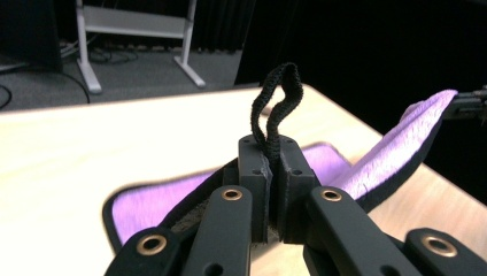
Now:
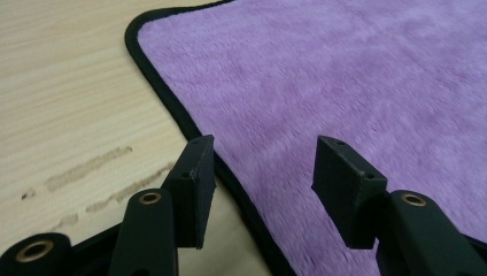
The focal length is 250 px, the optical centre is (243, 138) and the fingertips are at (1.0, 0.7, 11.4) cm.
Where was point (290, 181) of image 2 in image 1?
out of view
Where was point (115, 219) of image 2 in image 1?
out of view
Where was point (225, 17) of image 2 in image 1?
[180, 193]
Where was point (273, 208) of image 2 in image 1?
out of view
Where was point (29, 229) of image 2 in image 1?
out of view
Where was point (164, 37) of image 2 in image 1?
[132, 210]
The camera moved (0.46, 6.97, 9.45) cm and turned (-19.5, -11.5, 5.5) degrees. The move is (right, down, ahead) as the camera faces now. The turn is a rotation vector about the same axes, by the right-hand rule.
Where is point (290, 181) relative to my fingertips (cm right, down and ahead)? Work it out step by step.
Same point in image 1: out of view, so can't triangulate
Estimated depth ≈ 14.3 cm
Right of the camera = (x - centre x) · depth / focal length = (290 - 243) · 14.3 / 250 = 2.7 cm
Down from the camera = (y - centre y) · depth / focal length = (181 - 138) · 14.3 / 250 = 2.5 cm
From the fingertips = (right, down, depth) - fingertips = (2.7, 2.5, 14.3) - (1.0, 0.7, 11.4) = (1.7, 1.8, 2.9) cm
Is that point where the fingertips would close? no
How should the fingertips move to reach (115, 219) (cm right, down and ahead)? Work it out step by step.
Same point in image 1: out of view, so can't triangulate
Estimated depth ≈ 12.4 cm
Right of the camera = (x - centre x) · depth / focal length = (115 - 243) · 12.4 / 250 = -6.3 cm
Down from the camera = (y - centre y) · depth / focal length = (219 - 138) · 12.4 / 250 = 4.0 cm
From the fingertips = (right, down, depth) - fingertips = (-6.3, 4.0, 12.4) - (1.0, 0.7, 11.4) = (-7.3, 3.3, 1.0) cm
Is that point where the fingertips would close? no
